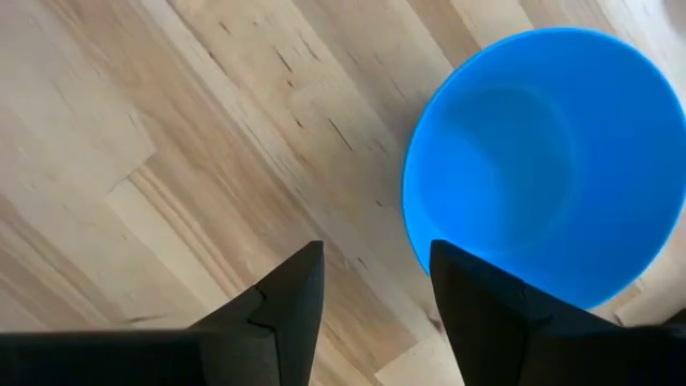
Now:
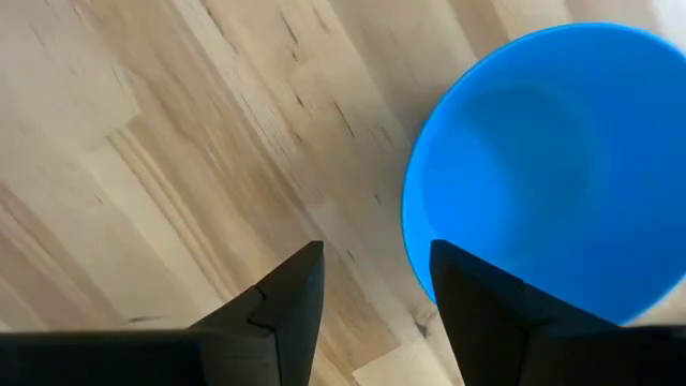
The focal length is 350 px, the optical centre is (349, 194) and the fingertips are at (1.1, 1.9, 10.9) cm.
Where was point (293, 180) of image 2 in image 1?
[301, 197]
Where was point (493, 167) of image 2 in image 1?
[483, 165]
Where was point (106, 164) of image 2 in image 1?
[128, 201]
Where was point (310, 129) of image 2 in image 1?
[312, 149]
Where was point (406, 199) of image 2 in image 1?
[406, 200]
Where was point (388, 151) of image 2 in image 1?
[385, 161]
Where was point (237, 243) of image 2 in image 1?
[253, 261]
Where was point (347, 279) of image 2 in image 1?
[360, 283]
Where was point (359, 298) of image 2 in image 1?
[373, 301]
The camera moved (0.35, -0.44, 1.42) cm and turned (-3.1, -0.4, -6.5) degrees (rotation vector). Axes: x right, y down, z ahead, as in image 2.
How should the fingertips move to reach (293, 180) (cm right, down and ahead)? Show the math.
Same point in image 1: (301, 197)
Lens distortion: small, but the parallax is too slight for a reliable depth
Depth ≈ 16.9 cm
Right of the camera = (x − centre x) × depth ÷ focal length = (293 − 349) × 16.9 ÷ 350 = -2.7 cm
Down from the camera = (y − centre y) × depth ÷ focal length = (180 − 194) × 16.9 ÷ 350 = -0.7 cm
From the fingertips = (right, down, depth) − fingertips = (-2.7, -0.7, 16.9) − (1.1, 1.9, 10.9) = (-3.8, -2.6, 6.0) cm
Would the fingertips close on that exact spot? no
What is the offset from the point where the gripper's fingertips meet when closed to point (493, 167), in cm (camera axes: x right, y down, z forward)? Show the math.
Same point in image 1: (483, 165)
Lens distortion: small
Without the rotation = (483, 165) rotated by (3.1, 0.4, 6.5) degrees = (490, 161)
Disparity in y = 161 − 167 = -6 px, too small to triangulate
Depth ≈ 17.2 cm
Right of the camera = (x − centre x) × depth ÷ focal length = (493 − 349) × 17.2 ÷ 350 = 7.1 cm
Down from the camera = (y − centre y) × depth ÷ focal length = (167 − 194) × 17.2 ÷ 350 = -1.3 cm
From the fingertips = (right, down, depth) − fingertips = (7.1, -1.3, 17.2) − (1.1, 1.9, 10.9) = (6.0, -3.2, 6.3) cm
Would the fingertips close on that exact spot? no
